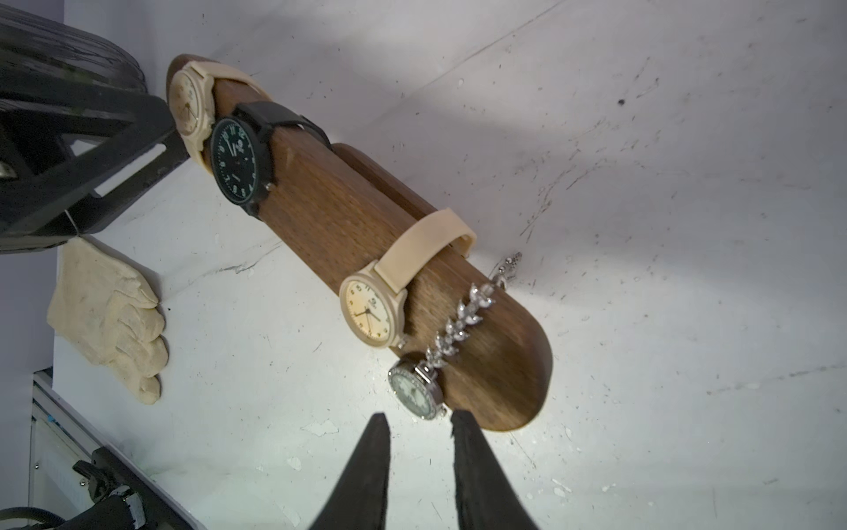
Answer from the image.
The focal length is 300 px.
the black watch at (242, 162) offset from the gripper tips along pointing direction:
0.085 m
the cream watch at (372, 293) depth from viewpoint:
0.119 m
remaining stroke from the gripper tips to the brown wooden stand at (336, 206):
0.066 m
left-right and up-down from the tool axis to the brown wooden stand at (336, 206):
Left by 0.038 m, then up by 0.048 m
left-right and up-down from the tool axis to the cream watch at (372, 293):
Left by 0.019 m, then up by 0.023 m
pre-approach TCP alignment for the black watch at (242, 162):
Left by 0.086 m, then up by 0.062 m
